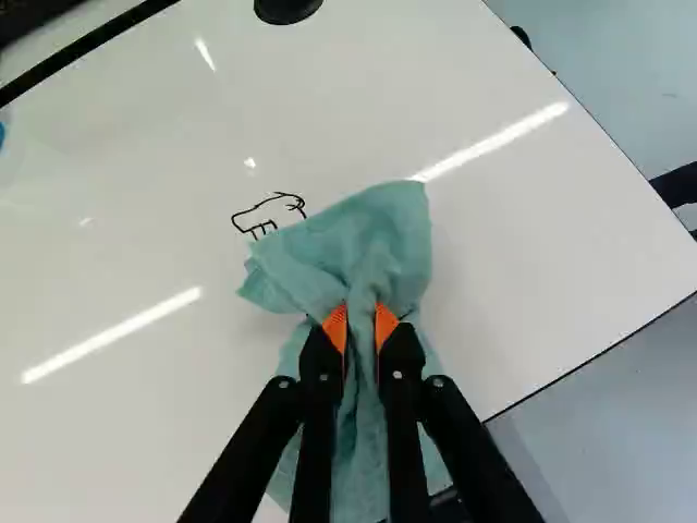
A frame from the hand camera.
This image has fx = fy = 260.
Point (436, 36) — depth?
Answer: approximately 0.288m
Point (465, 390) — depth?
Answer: approximately 0.211m
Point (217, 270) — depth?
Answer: approximately 0.251m
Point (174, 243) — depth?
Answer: approximately 0.261m
